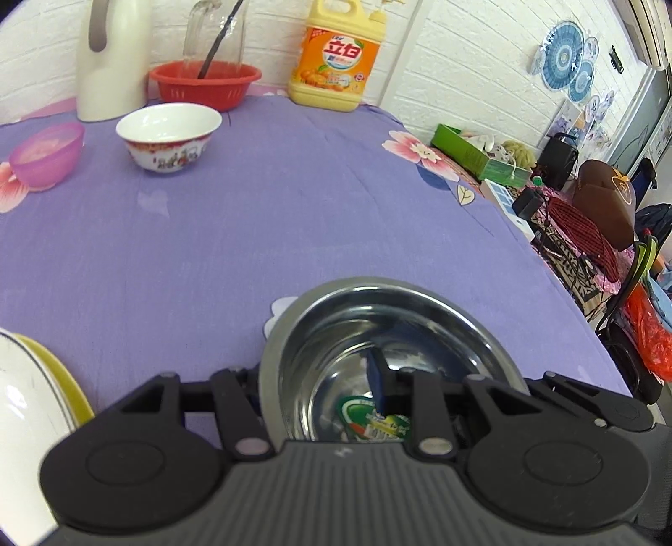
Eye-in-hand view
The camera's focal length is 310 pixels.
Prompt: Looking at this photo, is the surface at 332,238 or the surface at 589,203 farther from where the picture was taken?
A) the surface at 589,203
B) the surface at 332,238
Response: A)

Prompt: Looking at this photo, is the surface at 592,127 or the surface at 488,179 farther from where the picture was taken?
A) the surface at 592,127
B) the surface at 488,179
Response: A)

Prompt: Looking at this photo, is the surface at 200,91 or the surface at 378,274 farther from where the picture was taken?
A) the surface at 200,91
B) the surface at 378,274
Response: A)

